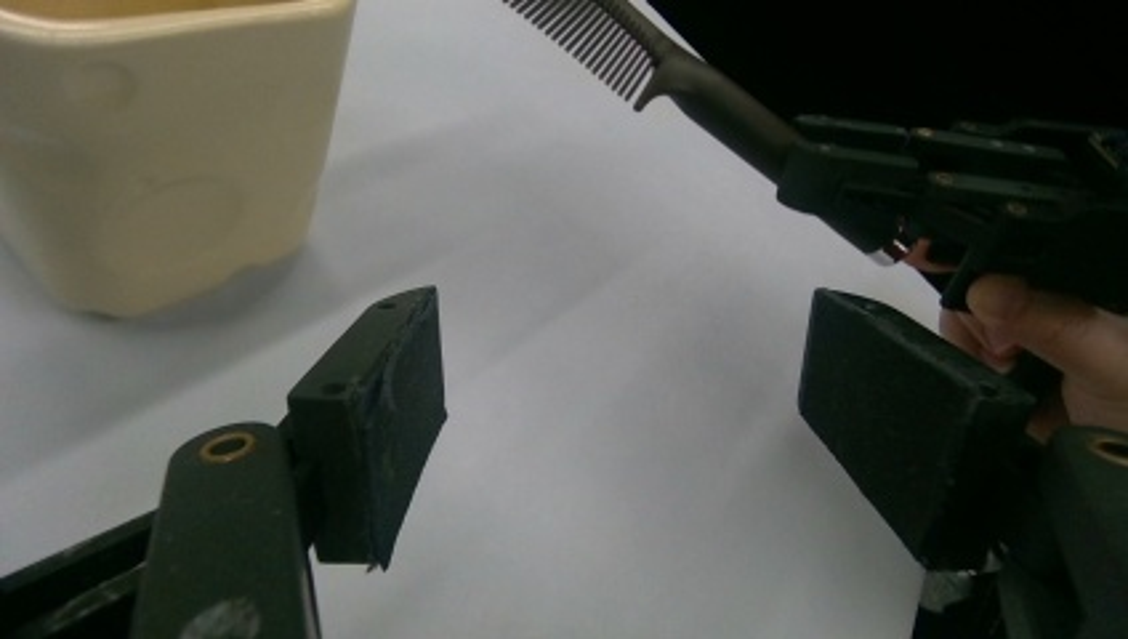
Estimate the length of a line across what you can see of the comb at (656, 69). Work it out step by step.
Real size ~ 2.4 cm
Edges: (633, 100), (676, 43)
Apparent size = sqrt((676 - 633)**2 + (100 - 43)**2) = 71 px
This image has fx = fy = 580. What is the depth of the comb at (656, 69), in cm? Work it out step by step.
Depth = focal length * real size / apparent size = 580 * 2.4 / 71 = 19.6 cm
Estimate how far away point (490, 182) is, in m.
0.287
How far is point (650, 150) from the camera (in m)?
0.364
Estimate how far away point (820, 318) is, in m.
0.103
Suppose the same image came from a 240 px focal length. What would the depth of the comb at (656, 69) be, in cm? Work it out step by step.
Depth = focal length * real size / apparent size = 240 * 2.4 / 71 = 8.1 cm
